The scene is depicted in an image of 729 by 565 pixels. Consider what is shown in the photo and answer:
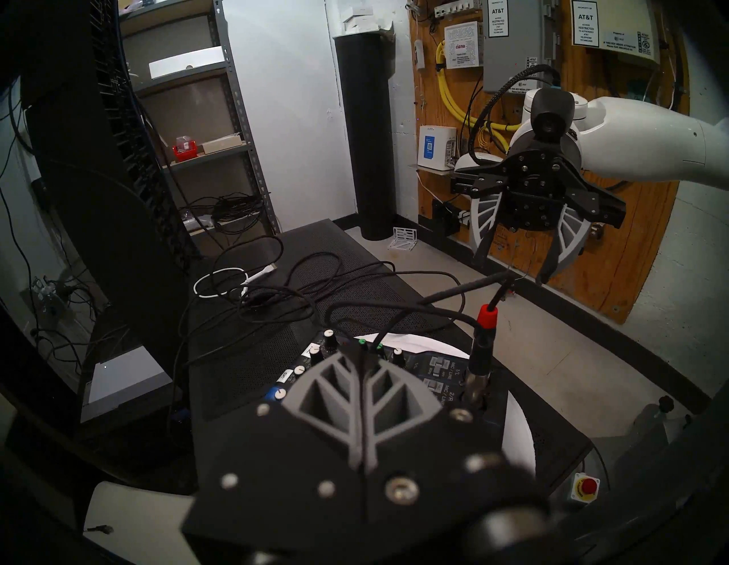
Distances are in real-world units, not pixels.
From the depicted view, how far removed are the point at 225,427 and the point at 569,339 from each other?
127.3 centimetres

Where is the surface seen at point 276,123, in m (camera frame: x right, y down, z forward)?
(-0.504, -0.918, 1.534)

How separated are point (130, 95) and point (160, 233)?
1.092ft

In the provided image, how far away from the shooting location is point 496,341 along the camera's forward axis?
1.118 meters

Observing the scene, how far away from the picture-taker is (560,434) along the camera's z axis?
0.729 feet

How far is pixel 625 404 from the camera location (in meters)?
0.787

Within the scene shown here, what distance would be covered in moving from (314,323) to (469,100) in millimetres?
1194

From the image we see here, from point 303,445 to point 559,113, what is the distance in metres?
0.261

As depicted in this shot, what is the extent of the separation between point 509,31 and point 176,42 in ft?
4.924

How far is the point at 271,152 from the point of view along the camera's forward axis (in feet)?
5.250

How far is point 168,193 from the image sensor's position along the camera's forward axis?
63.4cm

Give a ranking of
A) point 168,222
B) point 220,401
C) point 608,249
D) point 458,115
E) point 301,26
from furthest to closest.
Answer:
point 301,26 > point 458,115 > point 608,249 > point 168,222 > point 220,401

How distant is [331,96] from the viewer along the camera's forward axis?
160.5 centimetres

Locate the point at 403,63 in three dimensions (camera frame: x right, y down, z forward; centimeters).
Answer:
(21.3, -113.7, 132.1)

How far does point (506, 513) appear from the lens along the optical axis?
0.044 m

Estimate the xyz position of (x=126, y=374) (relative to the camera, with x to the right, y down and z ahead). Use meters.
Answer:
(-0.725, 0.288, 0.731)

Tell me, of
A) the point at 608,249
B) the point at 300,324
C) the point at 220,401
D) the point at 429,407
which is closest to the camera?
the point at 429,407

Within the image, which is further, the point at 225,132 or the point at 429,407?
the point at 225,132

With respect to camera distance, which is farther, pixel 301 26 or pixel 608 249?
pixel 301 26

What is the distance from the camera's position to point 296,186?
1.771m

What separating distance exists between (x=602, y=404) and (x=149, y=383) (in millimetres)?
1466

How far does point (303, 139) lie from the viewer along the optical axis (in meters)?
1.649

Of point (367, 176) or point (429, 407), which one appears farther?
point (367, 176)
